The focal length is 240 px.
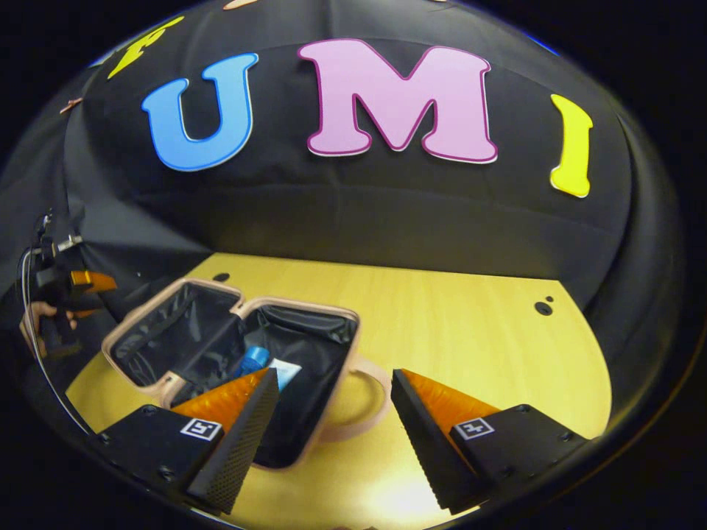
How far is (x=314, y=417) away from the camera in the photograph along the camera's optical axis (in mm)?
272

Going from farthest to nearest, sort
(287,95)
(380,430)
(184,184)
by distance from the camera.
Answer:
(184,184)
(287,95)
(380,430)

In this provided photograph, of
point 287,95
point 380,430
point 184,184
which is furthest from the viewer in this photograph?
point 184,184

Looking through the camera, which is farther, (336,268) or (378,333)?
(336,268)

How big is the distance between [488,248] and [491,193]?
0.169 m

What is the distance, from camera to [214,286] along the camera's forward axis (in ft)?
1.431

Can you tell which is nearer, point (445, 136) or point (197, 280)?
point (445, 136)

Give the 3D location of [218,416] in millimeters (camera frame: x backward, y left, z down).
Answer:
(-70, 58, 76)

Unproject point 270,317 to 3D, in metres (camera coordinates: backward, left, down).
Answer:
(-0.415, 0.155, 0.113)

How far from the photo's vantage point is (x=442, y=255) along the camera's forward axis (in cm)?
56.3

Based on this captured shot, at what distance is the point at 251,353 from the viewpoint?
1.111 ft

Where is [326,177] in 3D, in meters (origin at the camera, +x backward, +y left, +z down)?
(-0.446, 0.051, -0.201)

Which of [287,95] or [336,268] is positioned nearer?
[287,95]

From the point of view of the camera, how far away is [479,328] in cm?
42.7

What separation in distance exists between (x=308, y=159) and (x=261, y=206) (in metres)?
0.178

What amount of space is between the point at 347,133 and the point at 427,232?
29.6 centimetres

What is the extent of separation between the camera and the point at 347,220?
52.2 cm

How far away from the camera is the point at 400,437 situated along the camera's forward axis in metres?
0.238

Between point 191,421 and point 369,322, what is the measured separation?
0.423 m

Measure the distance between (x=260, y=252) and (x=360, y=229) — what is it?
11.67 inches

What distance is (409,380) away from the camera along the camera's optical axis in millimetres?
122

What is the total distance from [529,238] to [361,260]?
0.456 m

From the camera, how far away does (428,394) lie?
4.05 inches
